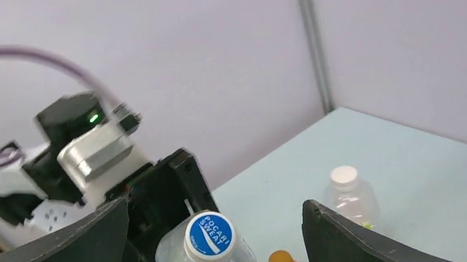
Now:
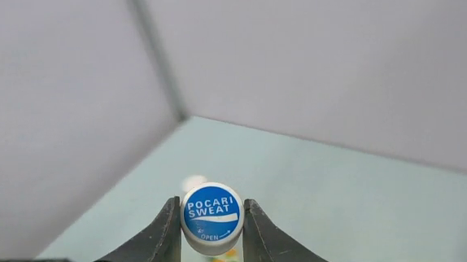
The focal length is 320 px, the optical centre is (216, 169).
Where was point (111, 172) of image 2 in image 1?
[252, 153]
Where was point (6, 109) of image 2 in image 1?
[176, 84]
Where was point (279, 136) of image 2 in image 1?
[449, 138]
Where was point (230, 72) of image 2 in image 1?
[398, 61]
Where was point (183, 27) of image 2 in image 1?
[351, 10]
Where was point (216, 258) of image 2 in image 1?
hidden
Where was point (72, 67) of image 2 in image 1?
[234, 50]
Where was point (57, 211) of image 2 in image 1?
hidden
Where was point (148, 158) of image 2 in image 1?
[290, 144]
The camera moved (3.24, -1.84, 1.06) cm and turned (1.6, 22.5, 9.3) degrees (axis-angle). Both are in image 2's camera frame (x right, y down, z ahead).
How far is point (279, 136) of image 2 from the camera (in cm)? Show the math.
In image 1: (449, 138)
Lens distortion: small
Corrected for the turn = (449, 138) rotated by (-1.6, -22.5, -9.3) degrees = (288, 130)
Disparity in x = 288 − 279 = 9 px, too small to triangulate
Depth by eye ≈ 88.4 cm
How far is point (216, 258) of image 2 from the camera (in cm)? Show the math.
In image 1: hidden, so can't triangulate
Depth by eye ≈ 55.4 cm
